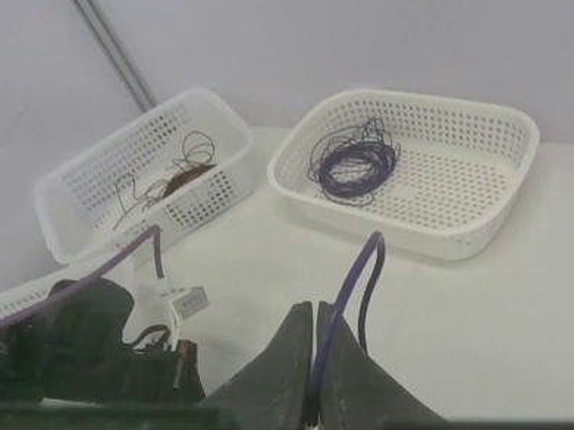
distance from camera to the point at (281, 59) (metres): 0.95
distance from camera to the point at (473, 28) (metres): 0.76
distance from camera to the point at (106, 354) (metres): 0.52
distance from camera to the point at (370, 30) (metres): 0.83
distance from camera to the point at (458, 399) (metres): 0.61
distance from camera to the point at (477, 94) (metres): 0.83
